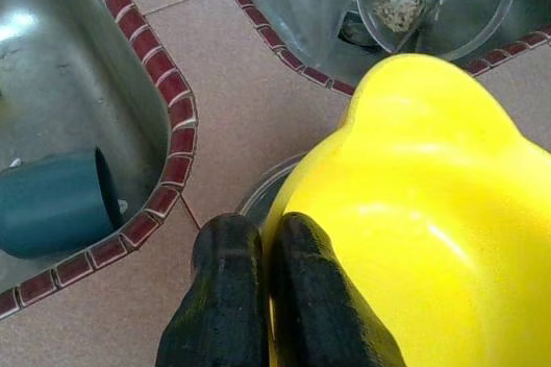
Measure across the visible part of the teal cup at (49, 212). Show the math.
Physical size: about 7.3 cm
Endpoints: (39, 159), (58, 251)
Size in the image = sqrt((58 - 39)^2 + (251 - 159)^2) = 94 px
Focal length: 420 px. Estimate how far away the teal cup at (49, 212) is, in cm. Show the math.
Depth = focal length * physical size / size in the image = 420 * 7.3 / 94 = 32.6 cm
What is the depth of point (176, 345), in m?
0.062
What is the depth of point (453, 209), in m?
0.150
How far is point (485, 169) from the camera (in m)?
0.140
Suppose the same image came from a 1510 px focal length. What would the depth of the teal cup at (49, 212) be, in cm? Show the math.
Depth = focal length * physical size / size in the image = 1510 * 7.3 / 94 = 117.3 cm
